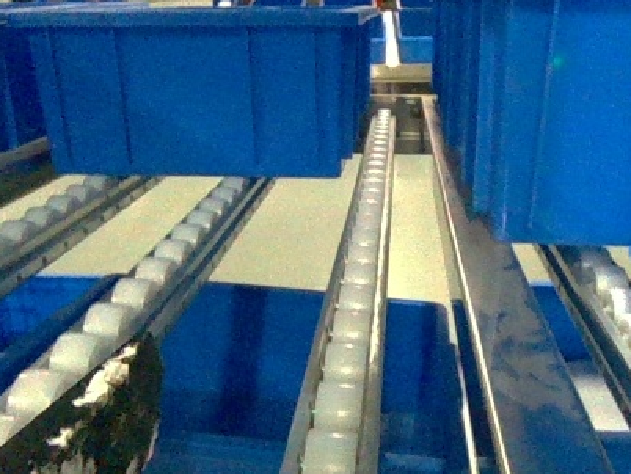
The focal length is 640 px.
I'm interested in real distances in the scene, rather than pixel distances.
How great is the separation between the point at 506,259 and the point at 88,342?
25.0 cm

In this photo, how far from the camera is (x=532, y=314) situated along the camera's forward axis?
1.046 ft

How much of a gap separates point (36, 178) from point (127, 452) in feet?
2.222

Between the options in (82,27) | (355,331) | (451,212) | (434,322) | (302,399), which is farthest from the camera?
(434,322)

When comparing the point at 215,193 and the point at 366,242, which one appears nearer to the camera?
the point at 366,242

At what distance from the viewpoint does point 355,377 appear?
1.086ft

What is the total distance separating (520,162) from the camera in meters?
0.386

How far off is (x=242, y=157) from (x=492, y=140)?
1.072 ft

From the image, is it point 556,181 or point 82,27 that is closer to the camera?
point 556,181

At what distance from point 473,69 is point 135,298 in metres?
0.281

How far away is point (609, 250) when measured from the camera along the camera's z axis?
1.511ft

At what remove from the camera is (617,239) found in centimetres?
39.8

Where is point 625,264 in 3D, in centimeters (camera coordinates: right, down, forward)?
(23.5, 2.1, 46.0)

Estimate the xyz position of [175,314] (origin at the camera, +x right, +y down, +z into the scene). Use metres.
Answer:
(-0.101, 0.056, 0.469)

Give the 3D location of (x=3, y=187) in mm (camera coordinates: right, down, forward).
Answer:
(-317, -51, 669)

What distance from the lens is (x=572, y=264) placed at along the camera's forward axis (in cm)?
45.6

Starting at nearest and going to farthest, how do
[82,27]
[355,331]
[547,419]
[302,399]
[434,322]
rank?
[547,419]
[302,399]
[355,331]
[82,27]
[434,322]

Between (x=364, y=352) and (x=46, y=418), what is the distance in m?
0.278

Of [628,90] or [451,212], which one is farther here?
[451,212]

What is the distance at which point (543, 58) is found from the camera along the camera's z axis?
14.15 inches

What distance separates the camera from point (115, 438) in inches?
3.43

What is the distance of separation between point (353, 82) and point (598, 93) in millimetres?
324

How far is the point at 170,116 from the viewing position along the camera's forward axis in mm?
657
